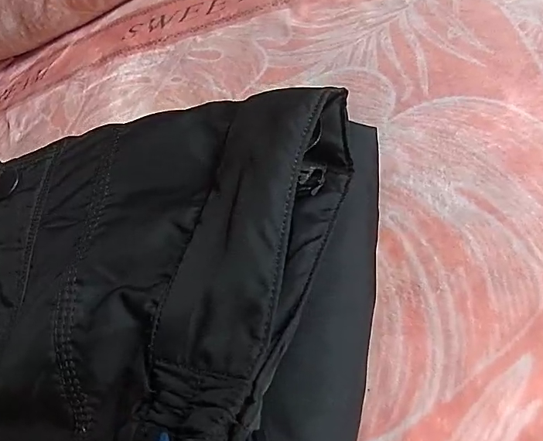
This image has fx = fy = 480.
From the look of it, pixel (x=168, y=383) is 120 millimetres from the camera.
Pixel (x=310, y=359) has a depth from the camera of 132 millimetres.
Looking at pixel (x=244, y=63) and pixel (x=410, y=107), the camera sits closer to pixel (x=410, y=107).
Seen from the camera, pixel (x=151, y=55) lies further off than pixel (x=411, y=140) by about 217 millimetres.
Pixel (x=264, y=247) is at a depth of 135 millimetres.
The real-world distance between pixel (x=310, y=359) and pixel (x=168, y=383) is approximately 41 millimetres.
From pixel (x=244, y=63) to pixel (x=151, y=55) it is 144 millimetres.
